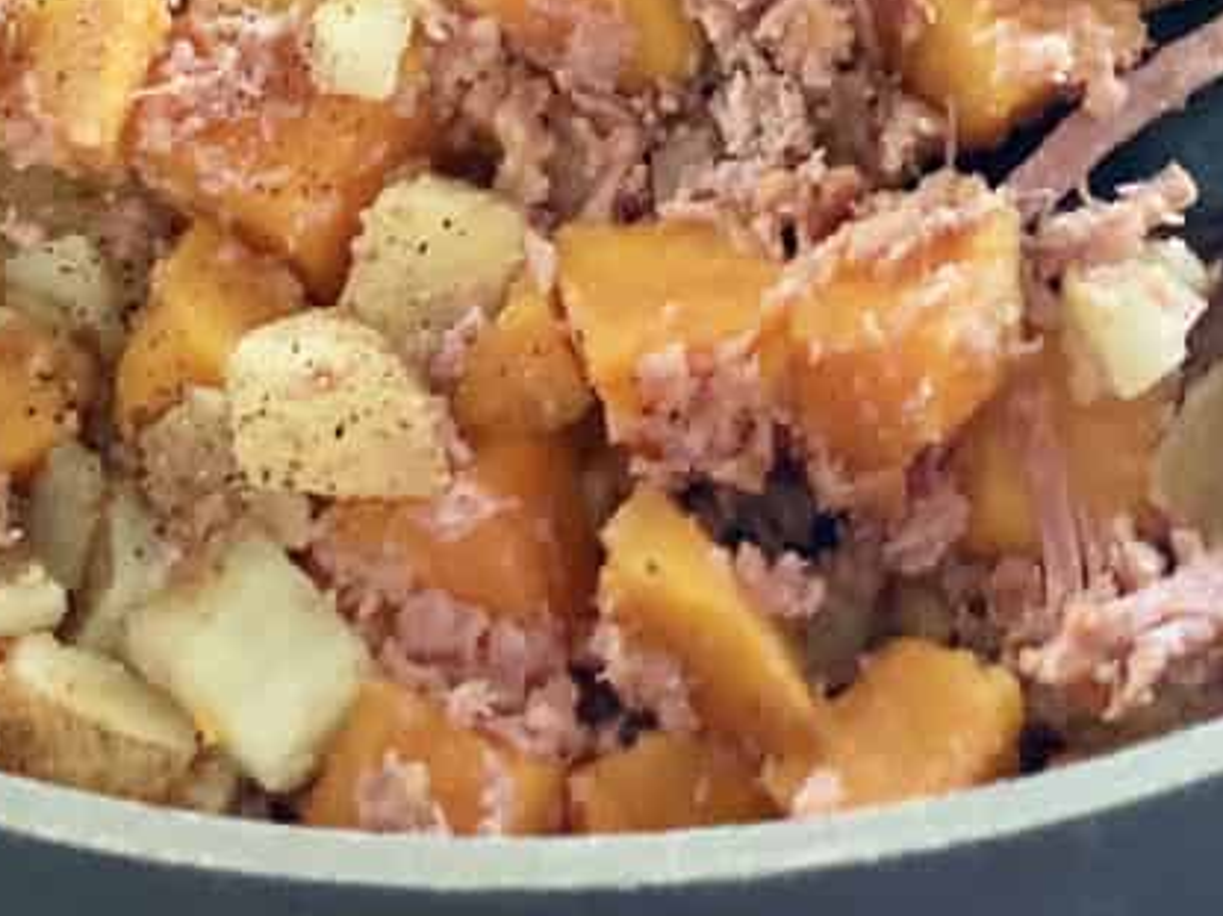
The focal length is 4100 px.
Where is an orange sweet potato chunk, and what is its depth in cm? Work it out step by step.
Position in the image: (900, 334)
Edge pixels: (808, 443), (1006, 201)
Apparent span = √((1006 - 808)² + (443 - 201)²) = 313 px
Real span ≈ 2.9 cm
Depth = focal length × real span / apparent span = 4100 × 2.9 / 313 = 38.0 cm
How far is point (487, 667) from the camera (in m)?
0.382
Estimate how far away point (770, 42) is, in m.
0.406
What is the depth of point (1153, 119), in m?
0.408
